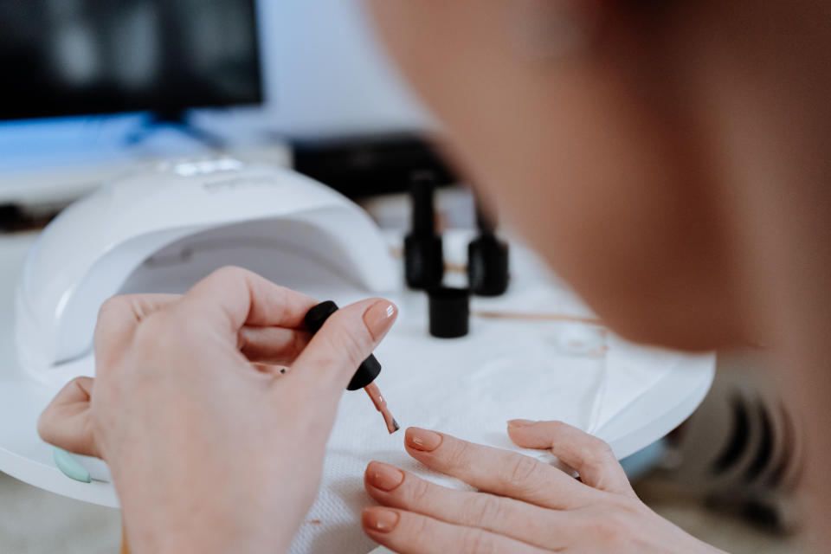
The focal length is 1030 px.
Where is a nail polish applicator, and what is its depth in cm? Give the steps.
Location: (363, 370)
Opposite edges: (316, 305), (397, 428)
Apparent size = sqrt((397 - 316)^2 + (428 - 305)^2) = 147 px
True size: about 6.1 cm
Depth = focal length * true size / apparent size = 1030 * 6.1 / 147 = 42.7 cm
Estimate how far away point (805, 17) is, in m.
0.232
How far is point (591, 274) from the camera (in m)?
0.249
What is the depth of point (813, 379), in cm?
25.4
